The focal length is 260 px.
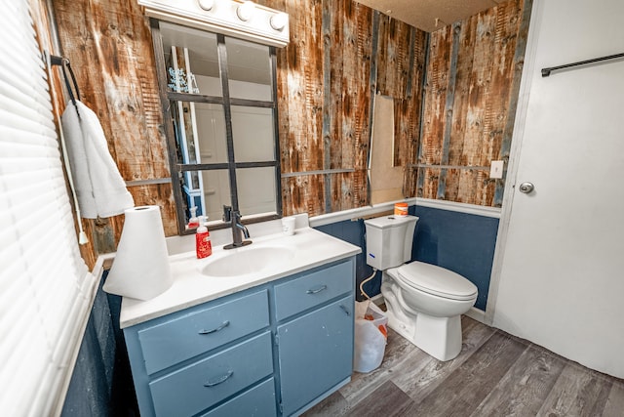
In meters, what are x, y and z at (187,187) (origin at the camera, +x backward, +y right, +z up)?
(-1.27, -0.60, 0.10)

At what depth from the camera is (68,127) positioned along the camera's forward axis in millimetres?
826

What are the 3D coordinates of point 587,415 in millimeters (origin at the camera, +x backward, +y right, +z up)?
(-1262, 1327, -996)

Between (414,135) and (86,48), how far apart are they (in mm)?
2024

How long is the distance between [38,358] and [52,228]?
1.10ft

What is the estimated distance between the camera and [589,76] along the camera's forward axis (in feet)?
4.42

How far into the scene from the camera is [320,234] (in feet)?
5.05

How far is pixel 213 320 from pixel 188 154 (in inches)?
29.9

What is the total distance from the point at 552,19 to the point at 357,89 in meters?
1.09

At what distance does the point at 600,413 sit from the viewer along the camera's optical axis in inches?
49.9

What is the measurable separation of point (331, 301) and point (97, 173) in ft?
3.44

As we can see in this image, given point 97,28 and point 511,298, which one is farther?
point 511,298

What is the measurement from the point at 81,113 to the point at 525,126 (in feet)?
7.11

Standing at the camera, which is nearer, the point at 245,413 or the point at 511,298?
the point at 245,413

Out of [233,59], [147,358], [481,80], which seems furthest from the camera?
[481,80]

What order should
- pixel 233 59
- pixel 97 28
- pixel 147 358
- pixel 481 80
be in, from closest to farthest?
pixel 147 358 → pixel 97 28 → pixel 233 59 → pixel 481 80

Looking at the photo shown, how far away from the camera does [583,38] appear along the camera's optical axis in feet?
4.44

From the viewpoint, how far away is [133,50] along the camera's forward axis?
109cm

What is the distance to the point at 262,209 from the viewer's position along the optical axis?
1506 mm

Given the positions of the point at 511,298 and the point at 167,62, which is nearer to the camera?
the point at 167,62

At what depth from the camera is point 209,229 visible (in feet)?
4.40

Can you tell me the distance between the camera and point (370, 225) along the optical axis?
72.2 inches

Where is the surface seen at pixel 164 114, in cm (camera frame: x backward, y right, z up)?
(-117, -66, 42)
